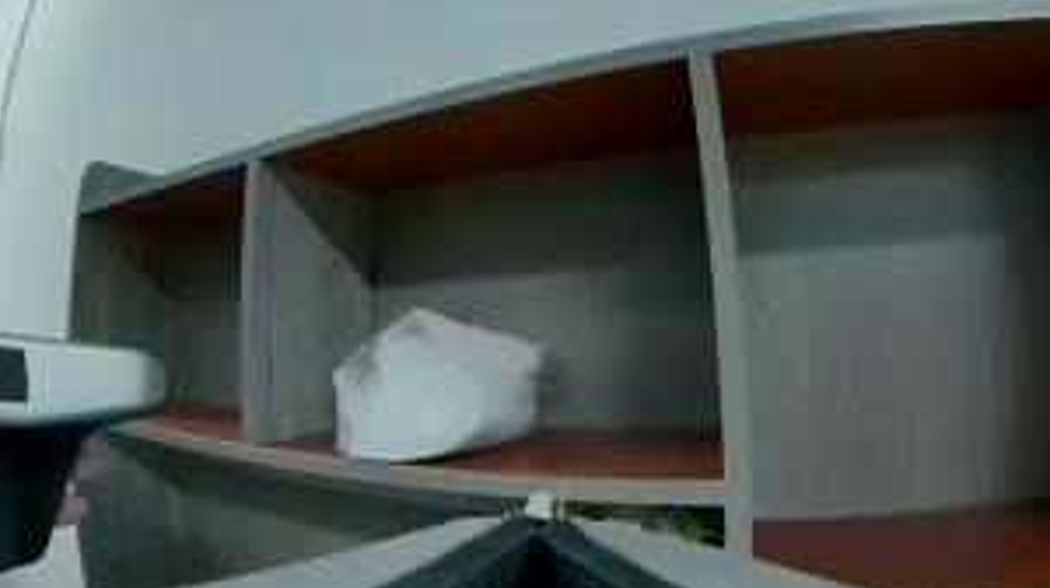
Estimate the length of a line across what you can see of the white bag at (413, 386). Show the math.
Real span: about 12.3 cm
Edge pixels: (337, 386), (533, 386)
Span in pixels = 533 - 337 = 196 px
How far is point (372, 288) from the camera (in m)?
0.455
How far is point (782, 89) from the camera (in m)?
0.283
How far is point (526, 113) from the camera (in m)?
0.310
